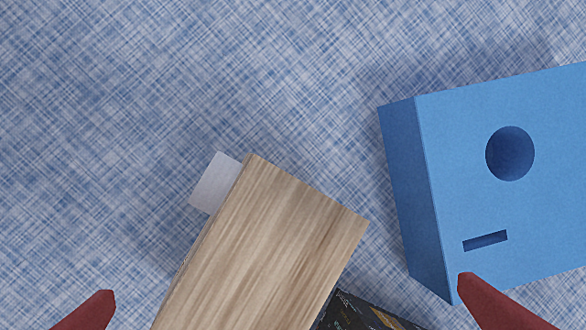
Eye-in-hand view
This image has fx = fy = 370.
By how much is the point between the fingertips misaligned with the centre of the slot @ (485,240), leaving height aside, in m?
0.09

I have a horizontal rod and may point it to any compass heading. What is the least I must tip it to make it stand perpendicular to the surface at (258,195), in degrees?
90

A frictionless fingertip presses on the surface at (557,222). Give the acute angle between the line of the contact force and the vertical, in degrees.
0

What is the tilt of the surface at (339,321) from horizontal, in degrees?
90

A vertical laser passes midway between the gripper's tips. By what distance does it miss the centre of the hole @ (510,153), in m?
0.11

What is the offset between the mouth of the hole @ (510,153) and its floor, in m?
0.03

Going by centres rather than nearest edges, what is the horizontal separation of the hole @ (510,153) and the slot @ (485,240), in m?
0.04

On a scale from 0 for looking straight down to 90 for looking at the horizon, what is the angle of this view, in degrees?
10

